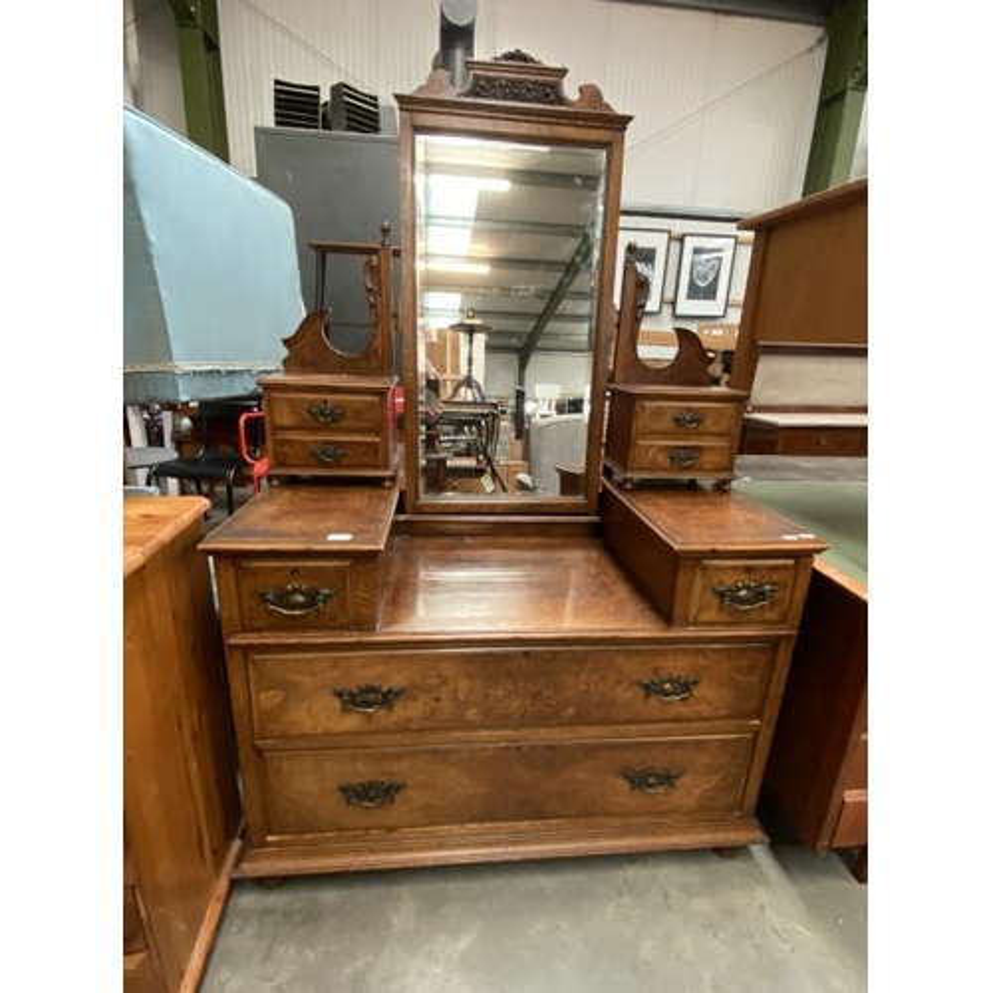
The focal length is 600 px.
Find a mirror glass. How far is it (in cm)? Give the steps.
Pixel: (505, 316)
Edge pixels: (501, 499), (509, 141)
Size in pixels = sqrt((509 - 501)**2 + (499 - 141)**2) = 358 px
Actual size ~ 86.2 cm
Distance from the camera = focal length * actual size / size in pixels = 600 * 86.2 / 358 = 144.5 cm
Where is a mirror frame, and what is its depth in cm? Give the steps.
Pixel: (539, 122)
Edge pixels: (507, 511), (515, 50)
Size in pixels = sqrt((515 - 507)**2 + (511 - 50)**2) = 461 px
Actual size ~ 96.1 cm
Distance from the camera = focal length * actual size / size in pixels = 600 * 96.1 / 461 = 125.1 cm
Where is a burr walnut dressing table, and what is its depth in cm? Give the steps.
Pixel: (505, 588)
Edge pixels: (487, 856), (535, 64)
Size in pixels = sqrt((535 - 487)**2 + (856 - 64)**2) = 793 px
Actual size ~ 160.1 cm
Distance from the camera = focal length * actual size / size in pixels = 600 * 160.1 / 793 = 121.1 cm
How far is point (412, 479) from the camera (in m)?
1.449
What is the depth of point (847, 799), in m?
1.239
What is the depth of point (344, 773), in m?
1.193
